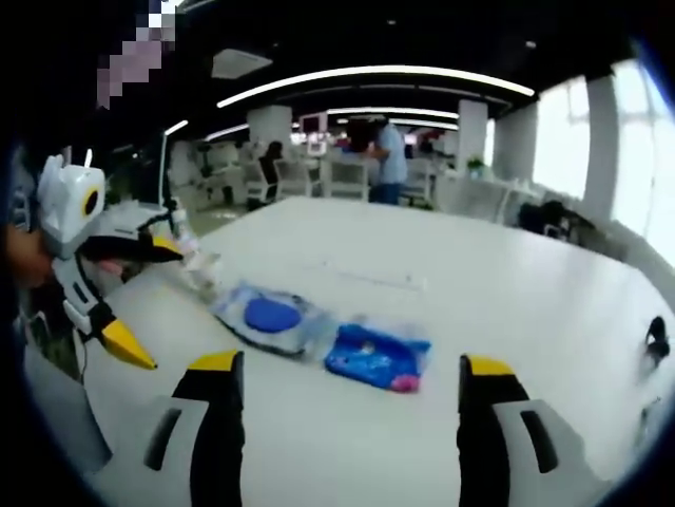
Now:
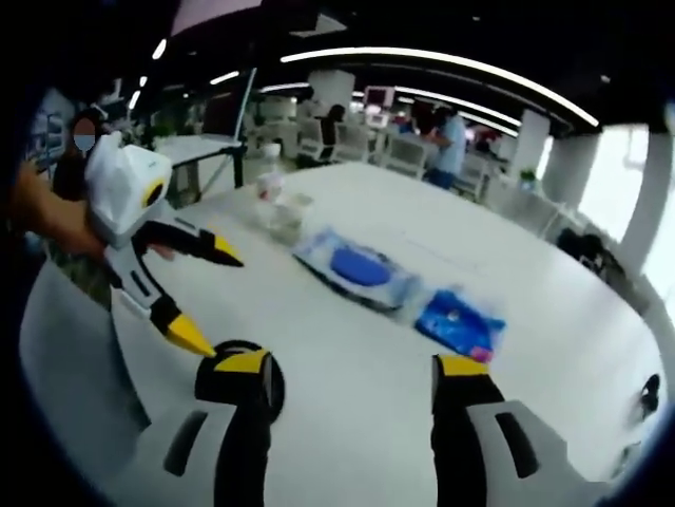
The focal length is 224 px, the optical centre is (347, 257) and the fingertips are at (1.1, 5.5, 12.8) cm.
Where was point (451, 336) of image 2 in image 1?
[367, 370]
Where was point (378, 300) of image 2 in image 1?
[282, 347]
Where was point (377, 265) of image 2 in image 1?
[289, 309]
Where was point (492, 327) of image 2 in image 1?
[415, 350]
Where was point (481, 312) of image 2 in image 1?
[398, 337]
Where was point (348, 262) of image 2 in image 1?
[260, 312]
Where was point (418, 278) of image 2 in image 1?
[329, 314]
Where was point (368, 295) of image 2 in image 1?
[274, 343]
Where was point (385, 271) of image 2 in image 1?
[296, 314]
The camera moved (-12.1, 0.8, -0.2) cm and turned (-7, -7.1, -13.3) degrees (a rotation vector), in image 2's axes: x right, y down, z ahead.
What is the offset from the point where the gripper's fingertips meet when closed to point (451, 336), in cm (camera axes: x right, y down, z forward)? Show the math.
Match in image 1: (367, 370)
Lens distortion: too large to triangulate
Estimated depth ≈ 27.9 cm
Right of the camera ≈ 14.8 cm
Down from the camera ≈ 11.2 cm
Offset = (right, down, depth) - fingertips = (14.8, 11.2, 27.9) - (1.1, 5.5, 12.8) = (13.7, 5.7, 15.1) cm
If I closed now, would that point be between the fingertips? no
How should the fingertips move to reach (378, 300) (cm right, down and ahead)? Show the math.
Match in image 1: (282, 347)
Lens distortion: too large to triangulate
Estimated depth ≈ 31.2 cm
Right of the camera = (x - centre x) * depth / focal length = (378 - 347) * 31.2 / 224 = 4.3 cm
Down from the camera = (y - centre y) * depth / focal length = (300 - 257) * 31.2 / 224 = 6.0 cm
Offset = (right, down, depth) - fingertips = (4.3, 6.0, 31.2) - (1.1, 5.5, 12.8) = (3.2, 0.5, 18.4) cm
If I closed now, would that point be between the fingertips? no
